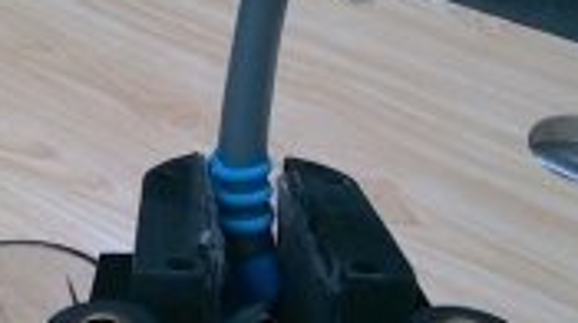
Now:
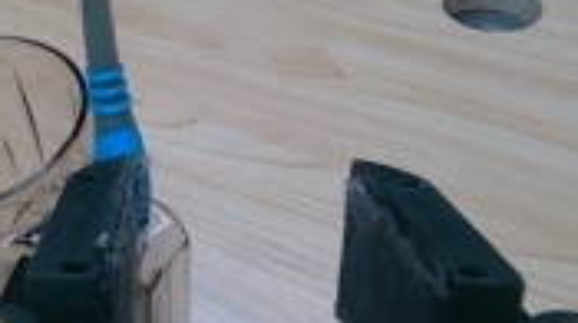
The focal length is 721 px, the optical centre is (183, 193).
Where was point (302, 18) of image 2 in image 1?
[372, 139]
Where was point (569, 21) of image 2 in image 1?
out of view
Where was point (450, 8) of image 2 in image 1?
[535, 141]
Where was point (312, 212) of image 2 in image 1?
out of view
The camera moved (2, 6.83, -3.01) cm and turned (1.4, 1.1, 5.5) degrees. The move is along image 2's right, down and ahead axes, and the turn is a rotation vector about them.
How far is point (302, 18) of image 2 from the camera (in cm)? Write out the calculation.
In image 1: (372, 139)
Lens distortion: small
With the camera's turn undone = (372, 139) rotated by (-1.4, -1.1, -5.5) degrees = (352, 140)
Parallax in y = 140 - 18 = 122 px
Pixels from centre = 140 - 193 = -53 px
Depth = (focal length · move down - pixels from centre · move ahead) / parallax = (721 · 6.83 - (-53) · (-3.01)) / 122 = (4924.43 - 159.53) / 122 = 4764.9 / 122 = 39.1 cm
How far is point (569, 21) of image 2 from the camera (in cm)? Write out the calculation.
In image 1: out of view, so can't triangulate
Depth ≈ 36.3 cm
